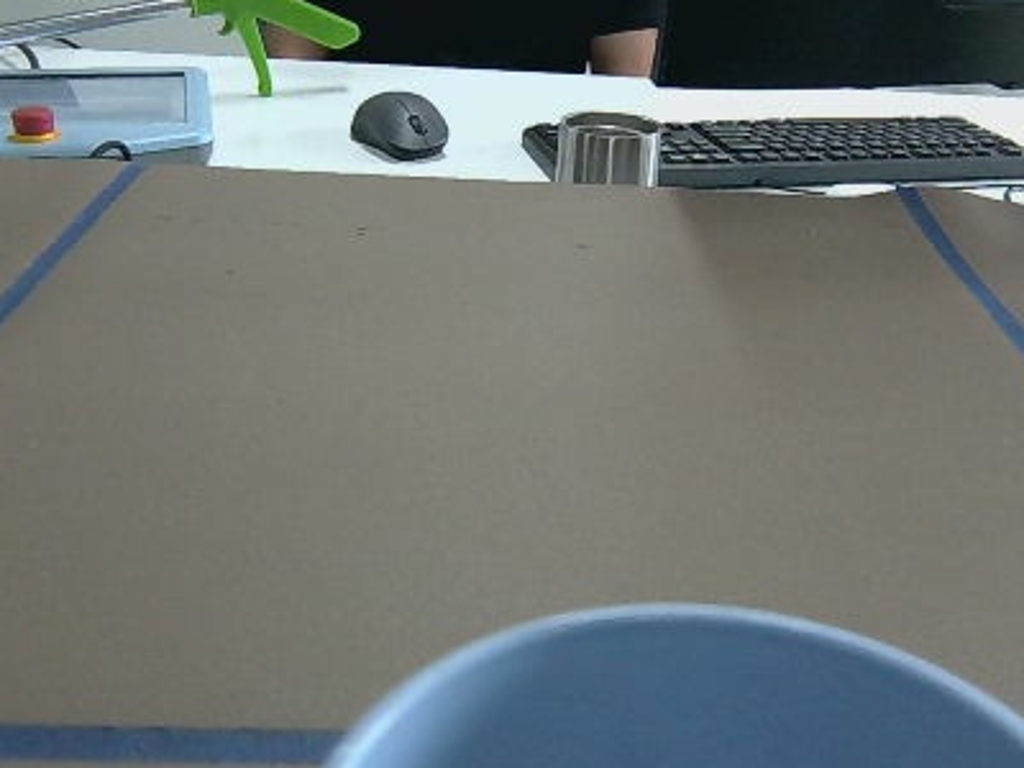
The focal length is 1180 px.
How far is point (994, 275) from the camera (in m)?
0.54
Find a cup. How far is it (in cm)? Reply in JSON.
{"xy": [608, 147], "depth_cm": 64.7}
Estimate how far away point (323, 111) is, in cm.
109.8
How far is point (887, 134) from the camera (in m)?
1.07
